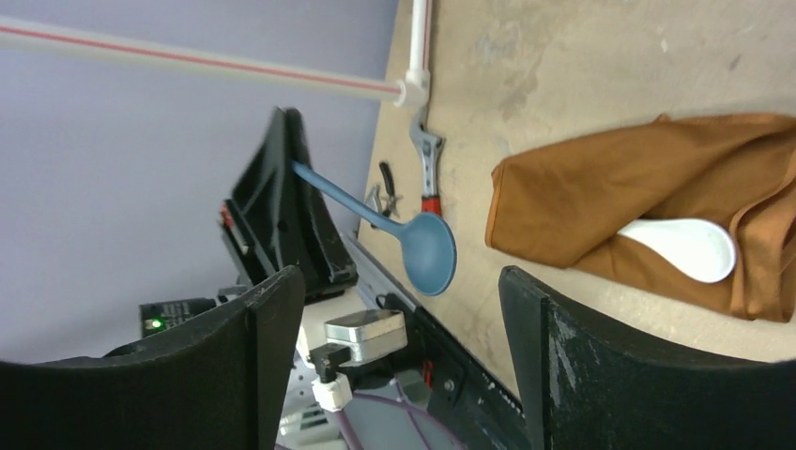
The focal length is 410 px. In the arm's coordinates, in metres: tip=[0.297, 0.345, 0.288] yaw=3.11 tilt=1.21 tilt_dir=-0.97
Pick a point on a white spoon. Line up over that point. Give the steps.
White spoon: pixel (692, 243)
Going straight down, the gripper lands at: (705, 244)
Gap right in the image ≈ -0.009 m
Gap up in the image ≈ 0.000 m
Image right, in the arm's axes = (cos(yaw), sin(yaw)) = (cos(3.11), sin(3.11)) = (-1.000, 0.032)
Image up, in the arm's axes = (-sin(yaw), cos(yaw)) = (-0.032, -1.000)
Move = gap right * image right + gap up * image up = -0.009 * (-1.000, 0.032) + 0.000 * (-0.032, -1.000) = (0.009, 0.000) m
Goal = tip + move = (0.297, 0.345) + (0.009, 0.000) = (0.306, 0.345) m
Length of the move = sqrt(0.009^2 + 0.000^2) = 0.009 m
Lined up before the move (within 0.02 m)? 0.009 < 0.02, so yes
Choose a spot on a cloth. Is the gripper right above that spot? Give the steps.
Cloth: pixel (703, 168)
Going straight down, the gripper lands at: (705, 244)
Gap right in the image ≈ 0.002 m
Gap up in the image ≈ 0.053 m
Image right, in the arm's axes = (cos(yaw), sin(yaw)) = (cos(3.11), sin(3.11)) = (-1.000, 0.032)
Image up, in the arm's axes = (-sin(yaw), cos(yaw)) = (-0.032, -1.000)
Move = gap right * image right + gap up * image up = 0.002 * (-1.000, 0.032) + 0.053 * (-0.032, -1.000) = (-0.004, -0.053) m
Goal = tip + move = (0.297, 0.345) + (-0.004, -0.053) = (0.293, 0.292) m
Length of the move = sqrt((-0.004)^2 + (-0.053)^2) = 0.053 m
Lined up (within 0.02 m)? 0.053 >= 0.02, so no
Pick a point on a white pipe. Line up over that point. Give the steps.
White pipe: pixel (23, 35)
Going straight down, the gripper lands at: (705, 244)
Gap right in the image ≈ -0.299 m
Gap up in the image ≈ 0.161 m
Image right, in the arm's axes = (cos(yaw), sin(yaw)) = (cos(3.11), sin(3.11)) = (-1.000, 0.032)
Image up, in the arm's axes = (-sin(yaw), cos(yaw)) = (-0.032, -1.000)
Move = gap right * image right + gap up * image up = -0.299 * (-1.000, 0.032) + 0.161 * (-0.032, -1.000) = (0.294, -0.171) m
Goal = tip + move = (0.297, 0.345) + (0.294, -0.171) = (0.591, 0.174) m
Length of the move = sqrt(0.294^2 + (-0.171)^2) = 0.340 m
Lined up before the move (within 0.02 m)? 0.340 >= 0.02, so no
